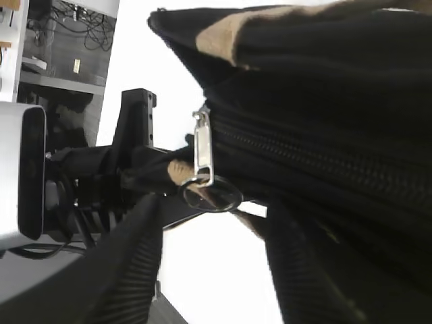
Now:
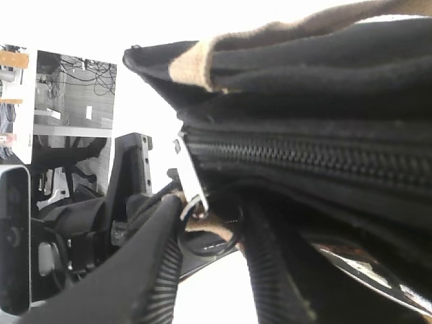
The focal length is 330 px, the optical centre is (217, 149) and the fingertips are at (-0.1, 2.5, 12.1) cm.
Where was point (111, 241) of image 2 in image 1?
[120, 184]
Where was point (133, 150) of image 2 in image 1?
[139, 105]
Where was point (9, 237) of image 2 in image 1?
[27, 168]
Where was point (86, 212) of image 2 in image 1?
[92, 156]
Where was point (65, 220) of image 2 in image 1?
[70, 162]
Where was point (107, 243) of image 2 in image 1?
[114, 186]
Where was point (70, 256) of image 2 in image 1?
[76, 195]
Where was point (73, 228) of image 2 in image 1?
[79, 169]
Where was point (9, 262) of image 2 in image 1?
[27, 189]
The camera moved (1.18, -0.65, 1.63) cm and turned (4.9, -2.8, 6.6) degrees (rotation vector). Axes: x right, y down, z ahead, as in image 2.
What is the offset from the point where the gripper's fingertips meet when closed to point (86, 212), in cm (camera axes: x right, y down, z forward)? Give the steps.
Same point in image 1: (92, 156)
Lens distortion: small
With the camera's turn undone = (92, 156) rotated by (-4.9, 2.8, -6.6) degrees = (112, 197)
Shift in x = 112 - 86 = 26 px
Pixels from centre = 112 - 217 = -105 px
Depth = (focal length * move right - pixels from centre * move ahead) / shift = (330 * 1.18 - (-105) * 1.63) / 26 = (389.4 - (-171.15)) / 26 = 560.55 / 26 = 21.6 cm
Right of the camera ≈ -8.4 cm
Down from the camera ≈ 4.0 cm
Offset = (right, down, depth) - fingertips = (-8.4, 4.0, 21.6) - (-0.1, 2.5, 12.1) = (-8.3, 1.5, 9.5) cm
If I closed now, would that point be between the fingertips? no
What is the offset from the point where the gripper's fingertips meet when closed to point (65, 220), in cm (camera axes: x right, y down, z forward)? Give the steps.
Same point in image 1: (70, 162)
Lens distortion: small
With the camera's turn undone = (70, 162) rotated by (-4.9, 2.8, -6.6) degrees = (92, 206)
Shift in x = 92 - 65 = 27 px
Pixels from centre = 92 - 217 = -125 px
Depth = (focal length * move right - pixels from centre * move ahead) / shift = (330 * 1.18 - (-125) * 1.63) / 27 = (389.4 - (-203.75)) / 27 = 593.15 / 27 = 22.0 cm
Right of the camera = (x - centre x) * depth / focal length = (65 - 217) * 22.0 / 330 = -10.1 cm
Down from the camera = (y - centre y) * depth / focal length = (220 - 149) * 22.0 / 330 = 4.7 cm
Offset = (right, down, depth) - fingertips = (-10.1, 4.7, 22.0) - (-0.1, 2.5, 12.1) = (-10.0, 2.2, 9.9) cm
If I closed now, would that point be between the fingertips? no
